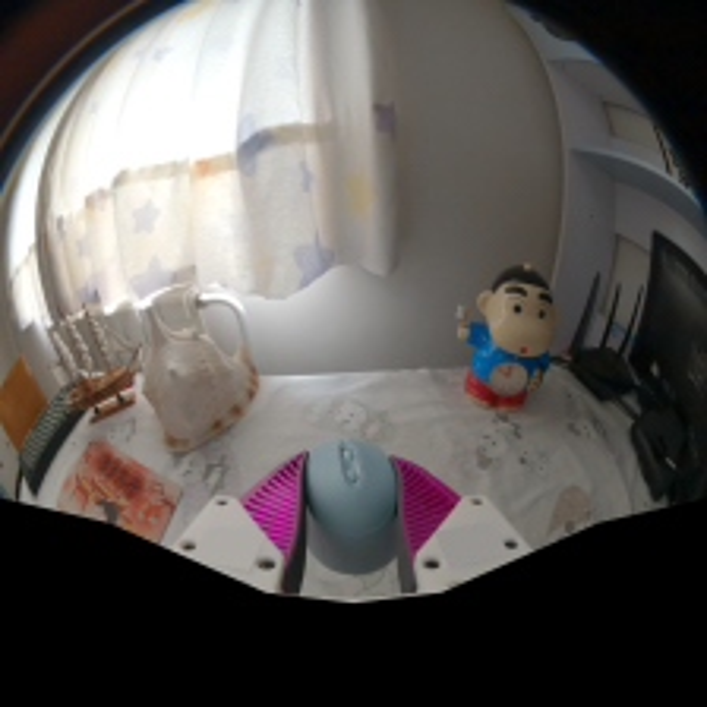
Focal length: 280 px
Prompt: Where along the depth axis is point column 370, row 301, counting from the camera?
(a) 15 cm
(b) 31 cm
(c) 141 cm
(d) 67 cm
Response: (d)

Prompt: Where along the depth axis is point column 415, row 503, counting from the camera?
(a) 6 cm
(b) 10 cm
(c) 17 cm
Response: (b)

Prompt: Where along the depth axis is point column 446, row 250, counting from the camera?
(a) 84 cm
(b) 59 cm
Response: (b)

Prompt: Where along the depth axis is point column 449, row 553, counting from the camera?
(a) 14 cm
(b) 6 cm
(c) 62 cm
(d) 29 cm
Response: (b)

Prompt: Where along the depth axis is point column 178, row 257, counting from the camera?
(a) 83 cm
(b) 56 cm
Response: (b)

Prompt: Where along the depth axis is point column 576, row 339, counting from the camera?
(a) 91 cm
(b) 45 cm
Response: (b)

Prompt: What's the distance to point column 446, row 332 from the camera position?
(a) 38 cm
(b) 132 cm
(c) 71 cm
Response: (c)

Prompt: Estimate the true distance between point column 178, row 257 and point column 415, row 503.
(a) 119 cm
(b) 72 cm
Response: (b)

